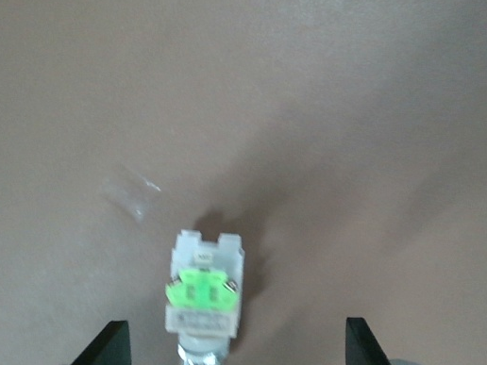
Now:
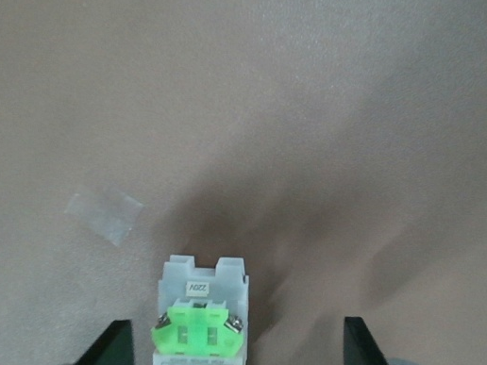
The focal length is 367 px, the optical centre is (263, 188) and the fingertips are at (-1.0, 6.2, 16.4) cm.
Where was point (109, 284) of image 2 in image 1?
[131, 252]
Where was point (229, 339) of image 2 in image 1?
[227, 297]
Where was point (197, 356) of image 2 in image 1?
[201, 309]
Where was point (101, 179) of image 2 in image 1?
[127, 167]
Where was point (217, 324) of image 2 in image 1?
[218, 285]
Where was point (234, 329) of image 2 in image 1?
[231, 290]
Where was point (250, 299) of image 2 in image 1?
[244, 269]
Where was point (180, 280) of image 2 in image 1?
[190, 250]
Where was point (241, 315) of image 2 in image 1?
[236, 279]
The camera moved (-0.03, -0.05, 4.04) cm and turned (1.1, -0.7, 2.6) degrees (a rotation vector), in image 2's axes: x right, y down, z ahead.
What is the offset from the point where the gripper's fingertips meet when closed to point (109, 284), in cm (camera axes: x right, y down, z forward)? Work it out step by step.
In image 1: (131, 252)
Lens distortion: small
Without the rotation = (131, 252) rotated by (-1.1, 0.7, -2.6) degrees = (139, 265)
Disparity in x = 139 − 109 = 30 px
Pixels from centre = 139 − 263 = -124 px
Depth = (focal length × move right − pixels from centre × move ahead) / disparity = (367 × (-0.03) − (-124) × 4.04) / 30 = (-11.01 − (-500.96)) / 30 = 489.95 / 30 = 16.3 cm
Right of the camera = (x − centre x) × depth / focal length = (109 − 263) × 16.3 / 367 = -6.8 cm
Down from the camera = (y − centre y) × depth / focal length = (284 − 188) × 16.3 / 367 = 4.3 cm
Offset = (right, down, depth) − fingertips = (-6.8, 4.3, 16.3) − (-1.0, 6.2, 16.4) = (-5.8, -1.9, -0.1) cm
Would closing now pinch that exact spot? no
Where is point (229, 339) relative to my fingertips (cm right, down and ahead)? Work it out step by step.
In image 1: (227, 297)
Lens distortion: small
Without the rotation = (227, 297) rotated by (-1.1, 0.7, -2.6) degrees = (236, 306)
Disparity in y = 306 − 339 = -33 px
Pixels from centre = 306 − 188 = 118 px
Depth = (focal length × move down − pixels from centre × move ahead) / disparity = (367 × (-0.05) − 118 × 4.04) / (-33) = (-18.35 − 476.72) / (-33) = -495.07 / (-33) = 15.0 cm
Right of the camera = (x − centre x) × depth / focal length = (229 − 263) × 15.0 / 367 = -1.4 cm
Down from the camera = (y − centre y) × depth / focal length = (339 − 188) × 15.0 / 367 = 6.2 cm
Offset = (right, down, depth) − fingertips = (-1.4, 6.2, 15.0) − (-1.0, 6.2, 16.4) = (-0.4, 0.0, -1.4) cm
Would closing now pinch that exact spot? yes
